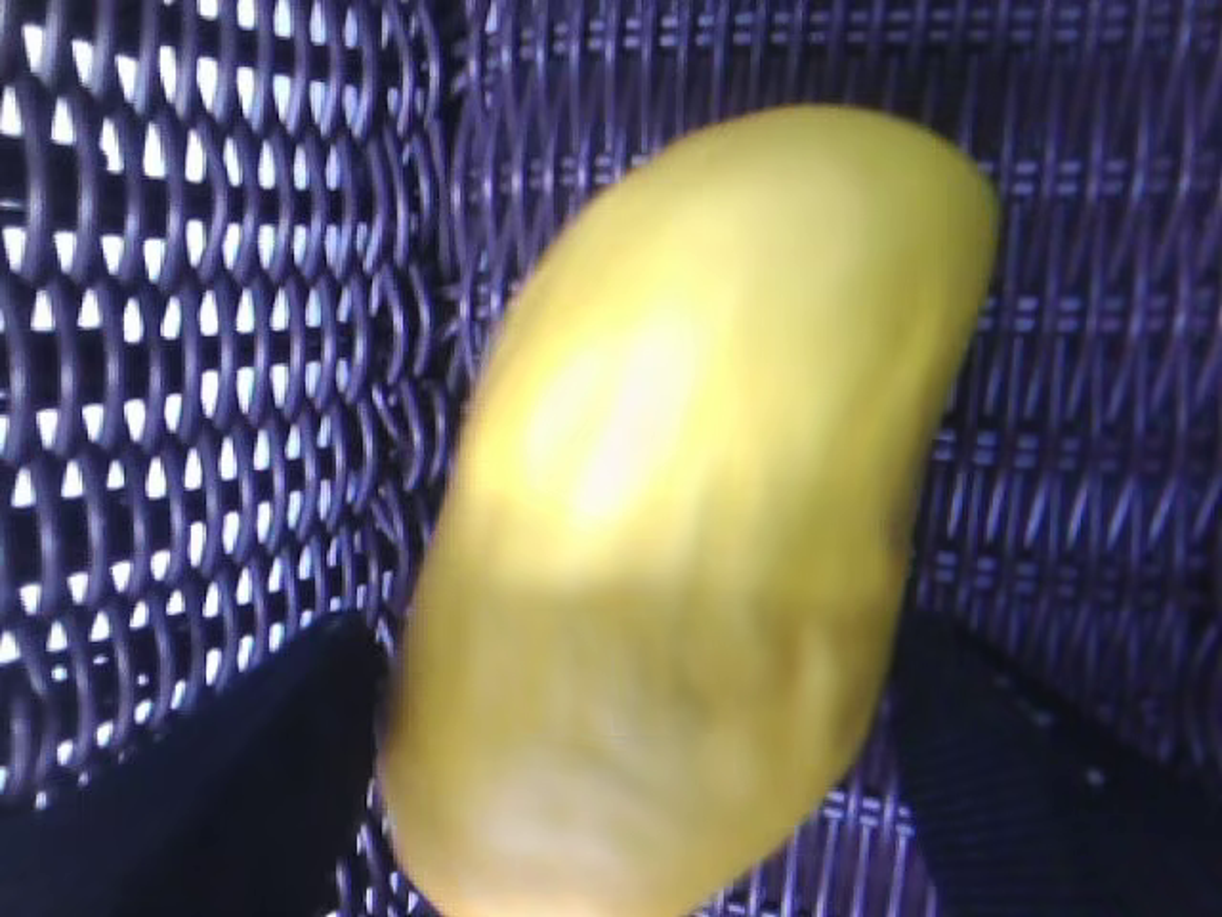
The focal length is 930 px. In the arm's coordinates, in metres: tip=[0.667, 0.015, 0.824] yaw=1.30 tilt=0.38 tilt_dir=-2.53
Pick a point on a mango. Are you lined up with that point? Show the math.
Mango: pixel (688, 516)
Spot straight below the gripper: (633, 685)
Offset right in the image: about 0.010 m
Offset up in the image: about 0.025 m
Image right, in the arm's axes = (cos(yaw), sin(yaw)) = (cos(1.30), sin(1.30)) = (0.267, 0.964)
Image up, in the arm's axes = (-sin(yaw), cos(yaw)) = (-0.964, 0.267)
Move = offset right * image right + offset up * image up = 0.010 * (0.267, 0.964) + 0.025 * (-0.964, 0.267) = (-0.021, 0.016) m
Goal = tip + move = (0.667, 0.015) + (-0.021, 0.016) = (0.646, 0.031) m
Length of the move = sqrt((-0.021)^2 + 0.016^2) = 0.026 m
Lined up (within 0.02 m)? 0.026 >= 0.02, so no
